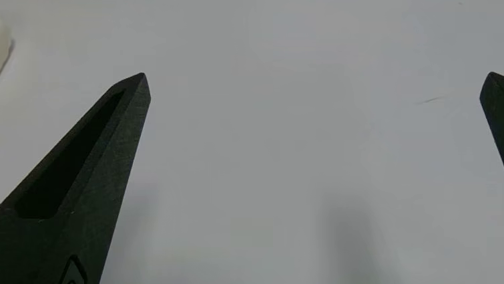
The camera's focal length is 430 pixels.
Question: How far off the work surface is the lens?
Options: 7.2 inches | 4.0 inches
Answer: 7.2 inches

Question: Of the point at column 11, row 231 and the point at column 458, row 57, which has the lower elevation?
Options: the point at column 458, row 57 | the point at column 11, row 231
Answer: the point at column 458, row 57

